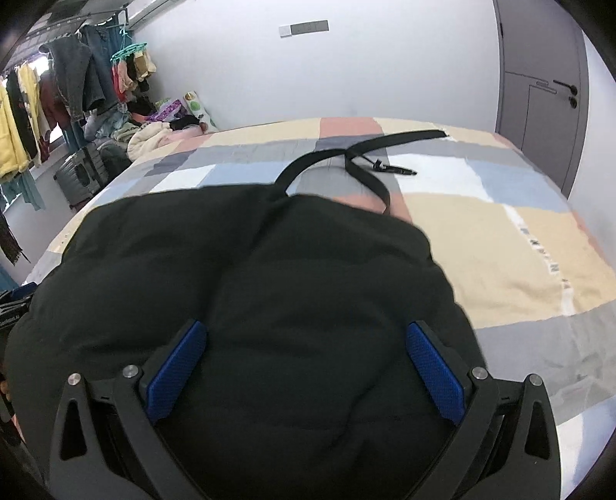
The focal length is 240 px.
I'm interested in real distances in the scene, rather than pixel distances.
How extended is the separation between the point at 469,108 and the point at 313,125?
133.5 cm

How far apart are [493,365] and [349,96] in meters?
1.71

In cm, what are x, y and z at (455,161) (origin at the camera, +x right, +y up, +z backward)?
(32.2, 19.9, -40.9)

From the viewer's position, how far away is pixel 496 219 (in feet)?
0.89

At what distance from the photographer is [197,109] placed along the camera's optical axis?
1.53 metres

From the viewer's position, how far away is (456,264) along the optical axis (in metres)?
0.23

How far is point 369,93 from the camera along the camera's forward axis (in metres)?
1.30

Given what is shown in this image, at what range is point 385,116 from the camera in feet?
4.58

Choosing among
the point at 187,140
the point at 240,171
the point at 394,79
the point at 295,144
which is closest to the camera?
the point at 240,171

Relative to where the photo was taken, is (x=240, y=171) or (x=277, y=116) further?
(x=277, y=116)

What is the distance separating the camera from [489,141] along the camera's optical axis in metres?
0.51

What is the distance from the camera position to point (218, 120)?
65.26 inches

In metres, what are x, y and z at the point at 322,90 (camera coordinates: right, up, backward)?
(0.108, 1.140, -1.369)

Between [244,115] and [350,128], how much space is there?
137.8 centimetres

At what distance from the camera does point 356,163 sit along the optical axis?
42.6cm

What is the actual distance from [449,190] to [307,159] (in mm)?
271
